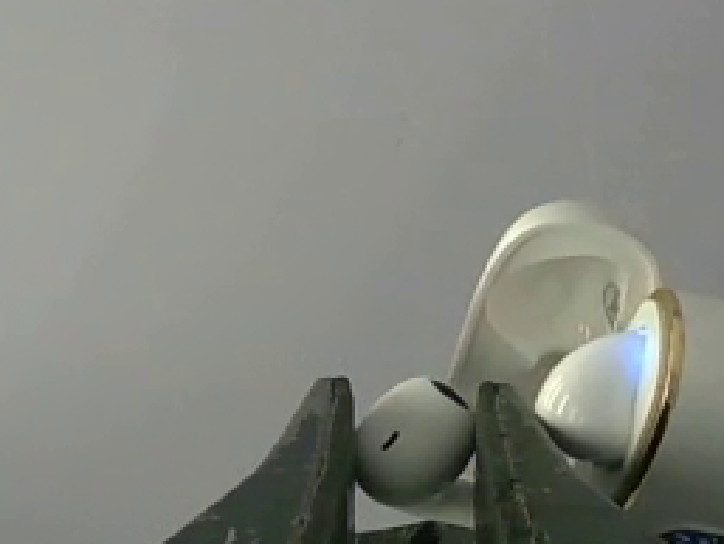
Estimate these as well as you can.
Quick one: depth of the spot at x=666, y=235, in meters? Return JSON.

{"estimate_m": 0.581}

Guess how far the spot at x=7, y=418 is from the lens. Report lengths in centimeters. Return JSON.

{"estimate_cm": 63.5}

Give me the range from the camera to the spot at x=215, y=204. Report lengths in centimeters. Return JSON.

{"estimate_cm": 59.0}

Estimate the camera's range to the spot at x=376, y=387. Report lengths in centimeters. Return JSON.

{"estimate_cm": 61.6}

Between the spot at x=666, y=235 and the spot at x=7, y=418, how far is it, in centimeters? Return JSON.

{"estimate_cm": 38.0}

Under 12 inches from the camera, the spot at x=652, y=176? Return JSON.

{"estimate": false}

